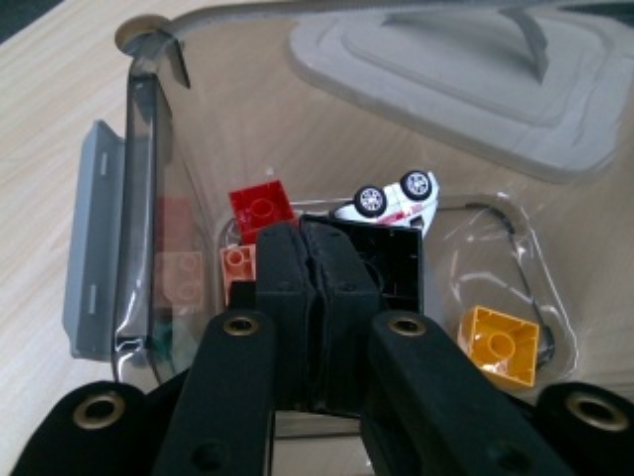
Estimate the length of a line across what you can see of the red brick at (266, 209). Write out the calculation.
Actual size ~ 3.3 cm
Opposite edges: (234, 220), (289, 202)
Size in the image = sqrt((289 - 234)**2 + (220 - 202)**2) = 58 px
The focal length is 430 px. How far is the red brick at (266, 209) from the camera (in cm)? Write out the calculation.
Depth = focal length * actual size / size in the image = 430 * 3.3 / 58 = 24.5 cm
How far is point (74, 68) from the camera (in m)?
0.330
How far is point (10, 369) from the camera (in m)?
0.235
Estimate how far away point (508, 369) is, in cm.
21.0
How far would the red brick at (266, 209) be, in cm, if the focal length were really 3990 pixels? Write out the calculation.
Depth = focal length * actual size / size in the image = 3990 * 3.3 / 58 = 227.0 cm
